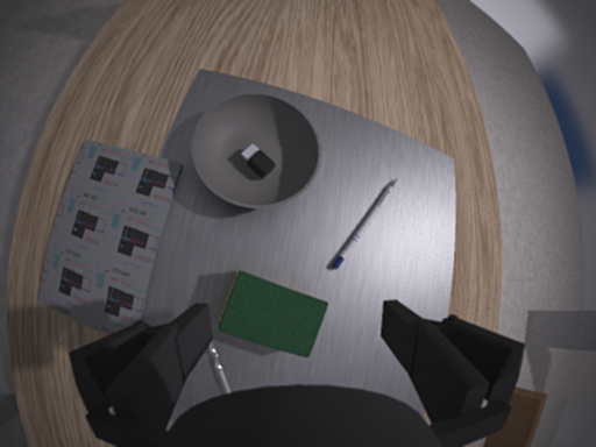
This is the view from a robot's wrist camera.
Input: What's the camera's distance to the plug @ (259, 161)?
Output: 10.1 inches
Input: Depth-wise, which is further back, the sponge @ (272, 314) or the pen @ (363, 227)?
Output: The pen
Input: what depth is the spot at pixel (107, 48) at
Output: 9.8 inches
Input: Depth of the spot at pixel (307, 50) minus depth of the bowl @ (263, 130)?
Output: 1.9 inches
